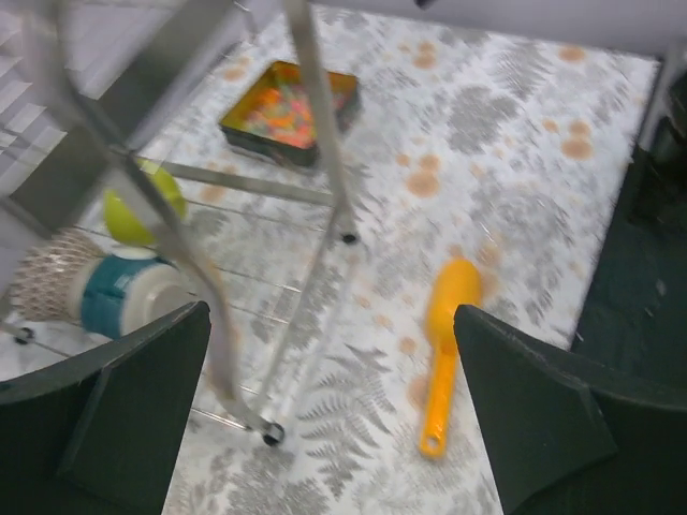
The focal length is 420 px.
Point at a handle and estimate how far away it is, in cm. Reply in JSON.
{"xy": [433, 440], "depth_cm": 41.2}
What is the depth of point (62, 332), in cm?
55.8
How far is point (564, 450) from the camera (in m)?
0.08
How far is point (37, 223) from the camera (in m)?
0.17
